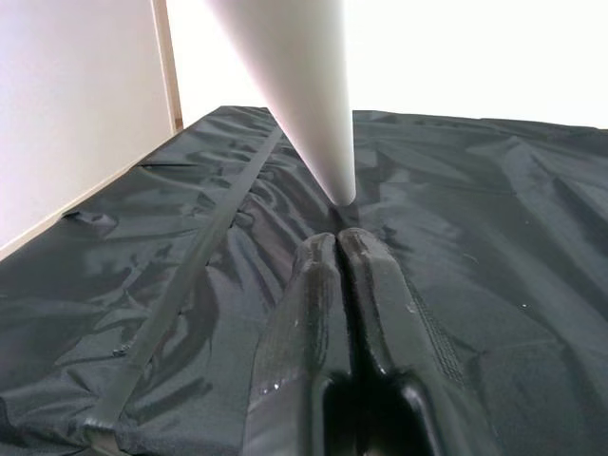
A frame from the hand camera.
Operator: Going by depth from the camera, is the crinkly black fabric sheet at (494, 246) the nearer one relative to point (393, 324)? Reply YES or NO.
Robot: NO
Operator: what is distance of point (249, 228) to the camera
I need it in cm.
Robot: 25.0 cm
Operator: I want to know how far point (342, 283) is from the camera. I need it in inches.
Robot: 2.8 in
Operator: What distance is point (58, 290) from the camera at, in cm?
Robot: 20.3 cm
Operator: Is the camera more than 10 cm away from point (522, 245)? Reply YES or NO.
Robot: YES
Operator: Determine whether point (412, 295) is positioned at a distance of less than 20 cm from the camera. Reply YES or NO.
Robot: YES
